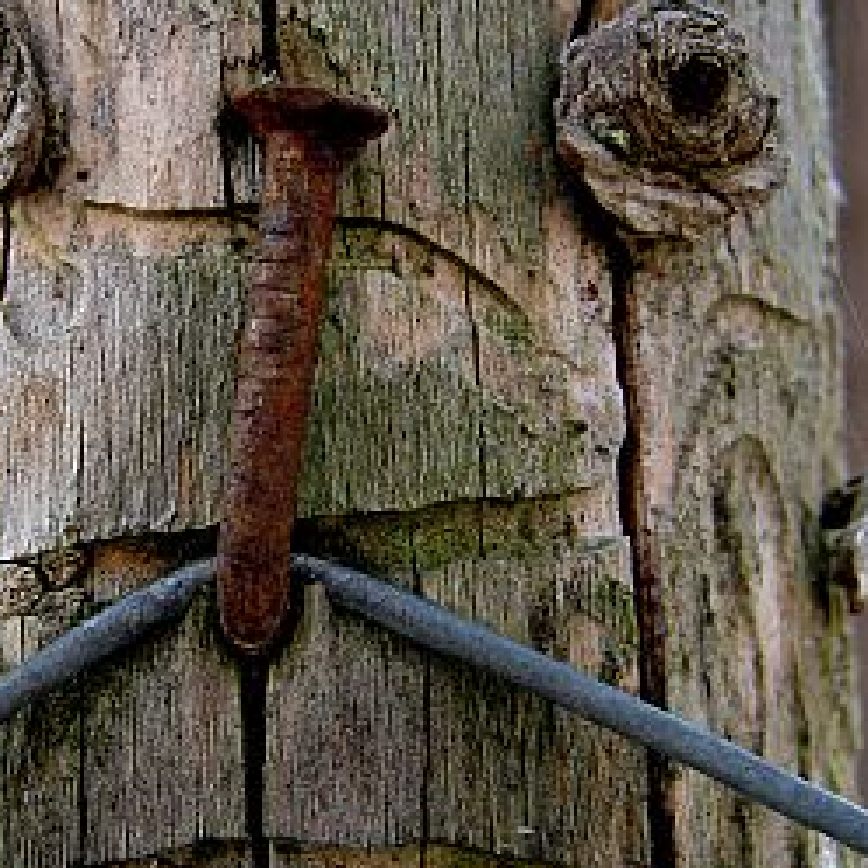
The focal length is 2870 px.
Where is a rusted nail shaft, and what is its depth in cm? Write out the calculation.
Location: (281, 344)
Opposite edges: (246, 652), (309, 85)
Span in pixels = √((309 - 246)² + (652 - 85)²) = 570 px
True span ≈ 6.6 cm
Depth = focal length × true span / span in pixels = 2870 × 6.6 / 570 = 33.2 cm
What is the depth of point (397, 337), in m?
0.346
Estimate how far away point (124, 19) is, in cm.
34.6
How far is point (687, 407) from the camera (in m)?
0.358
